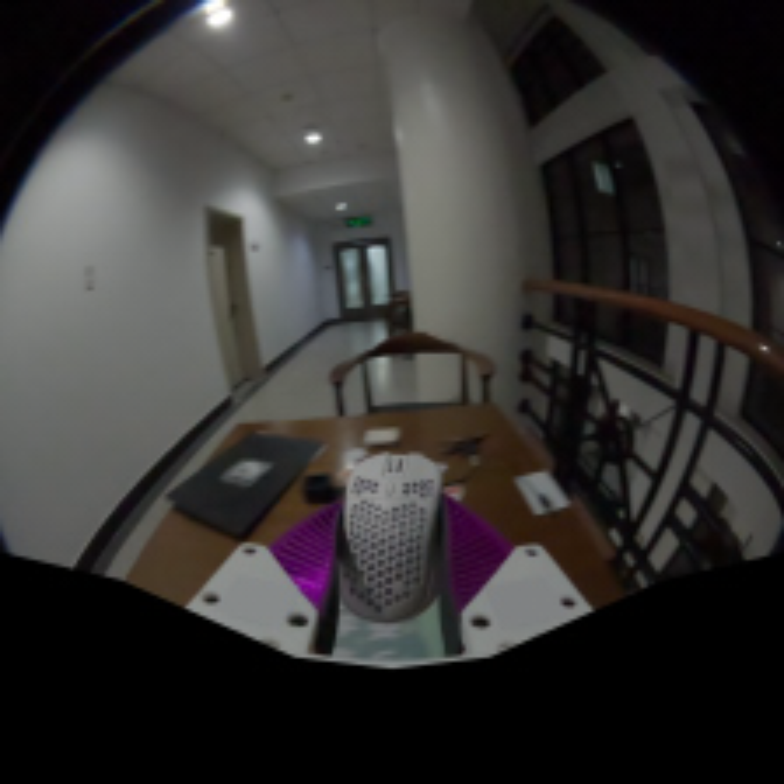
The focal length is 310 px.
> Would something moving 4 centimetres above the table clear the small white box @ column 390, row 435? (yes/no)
Yes.
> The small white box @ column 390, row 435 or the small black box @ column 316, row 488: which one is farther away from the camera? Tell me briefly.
That's the small white box.
